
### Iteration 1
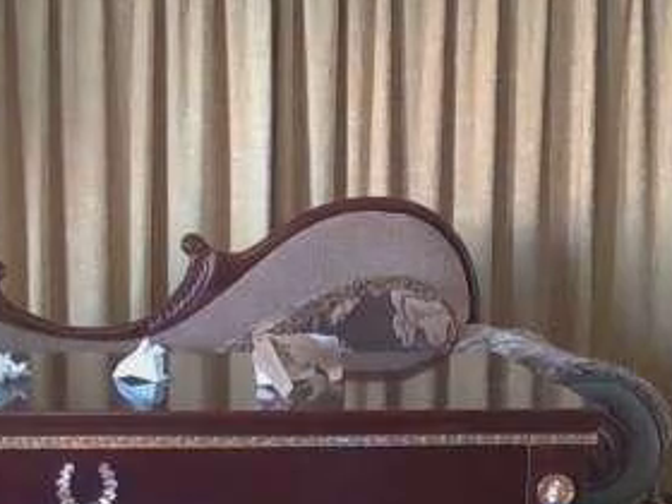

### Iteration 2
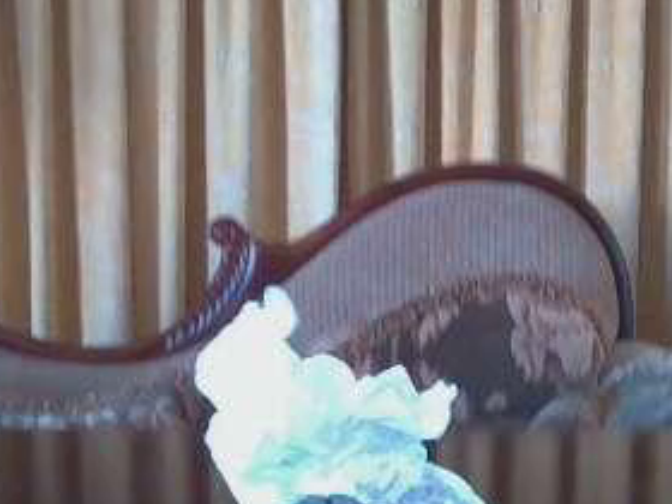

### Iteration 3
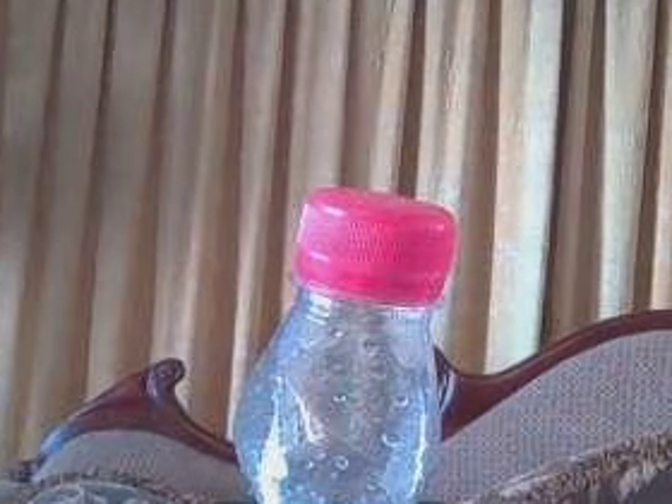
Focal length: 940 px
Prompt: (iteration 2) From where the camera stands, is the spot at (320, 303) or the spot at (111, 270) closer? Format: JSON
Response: {"value": "spot at (320, 303)"}

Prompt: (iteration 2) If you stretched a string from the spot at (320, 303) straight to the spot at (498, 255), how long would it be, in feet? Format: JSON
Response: {"value_ft": 1}

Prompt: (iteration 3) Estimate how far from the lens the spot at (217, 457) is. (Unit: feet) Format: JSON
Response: {"value_ft": 6}

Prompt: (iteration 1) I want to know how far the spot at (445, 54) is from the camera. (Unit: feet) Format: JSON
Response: {"value_ft": 11}

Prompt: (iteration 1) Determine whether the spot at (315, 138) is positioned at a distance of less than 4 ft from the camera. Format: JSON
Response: {"value": false}

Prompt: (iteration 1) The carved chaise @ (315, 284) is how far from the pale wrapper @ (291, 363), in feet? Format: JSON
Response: {"value_ft": 5}

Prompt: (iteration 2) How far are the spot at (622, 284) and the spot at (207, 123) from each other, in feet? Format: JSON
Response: {"value_ft": 4}

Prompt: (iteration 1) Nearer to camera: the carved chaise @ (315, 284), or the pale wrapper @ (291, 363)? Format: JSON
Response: {"value": "pale wrapper"}

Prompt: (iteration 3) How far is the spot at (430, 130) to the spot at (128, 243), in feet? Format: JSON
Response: {"value_ft": 3}

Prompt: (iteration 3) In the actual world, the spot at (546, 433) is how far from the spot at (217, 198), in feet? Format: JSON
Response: {"value_ft": 4}

